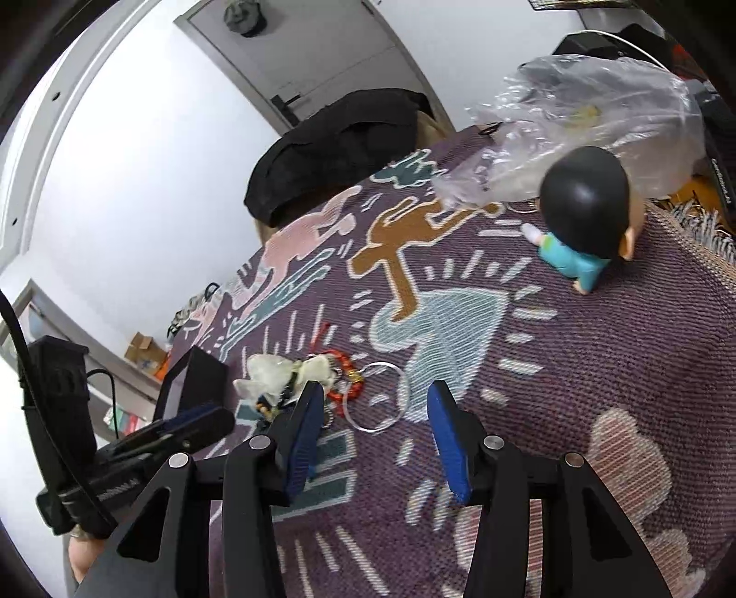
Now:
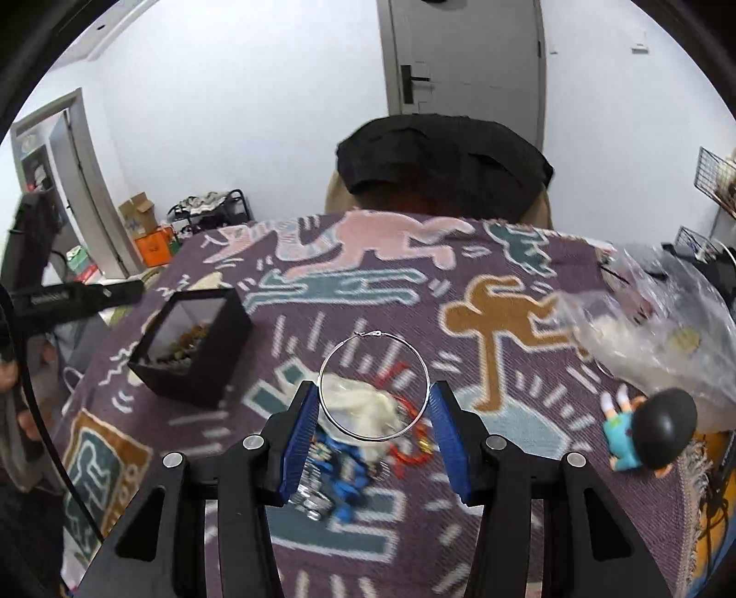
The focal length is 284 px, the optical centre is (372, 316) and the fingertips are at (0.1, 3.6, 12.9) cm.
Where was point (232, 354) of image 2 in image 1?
[217, 395]
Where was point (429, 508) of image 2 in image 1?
[376, 433]
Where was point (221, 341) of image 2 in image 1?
[200, 387]
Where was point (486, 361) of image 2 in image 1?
[394, 277]
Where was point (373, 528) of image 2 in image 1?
[335, 473]
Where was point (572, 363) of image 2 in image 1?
[483, 226]
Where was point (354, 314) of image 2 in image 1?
[288, 311]
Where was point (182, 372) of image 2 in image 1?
[181, 425]
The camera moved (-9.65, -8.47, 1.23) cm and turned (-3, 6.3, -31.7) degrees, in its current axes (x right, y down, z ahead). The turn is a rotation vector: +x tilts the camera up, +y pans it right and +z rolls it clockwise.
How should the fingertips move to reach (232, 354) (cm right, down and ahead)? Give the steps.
In image 1: (217, 395)
Lens distortion: too large to triangulate
Depth ≈ 27.2 cm
Right of the camera ≈ -14.7 cm
Down from the camera ≈ 4.0 cm
Offset = (right, down, depth) - fingertips = (-14.7, 4.0, 27.2) - (0.1, 3.6, 12.9) = (-14.8, 0.4, 14.3) cm
Between the fingers? no
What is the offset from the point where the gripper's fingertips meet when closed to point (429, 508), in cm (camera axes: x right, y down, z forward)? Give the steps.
In image 1: (376, 433)
Lens distortion: too large to triangulate
Depth ≈ 16.8 cm
Right of the camera ≈ 4.1 cm
Down from the camera ≈ 13.9 cm
Offset = (right, down, depth) - fingertips = (4.1, 13.9, 16.8) - (0.1, 3.6, 12.9) = (4.0, 10.3, 3.9) cm
Between the fingers? no
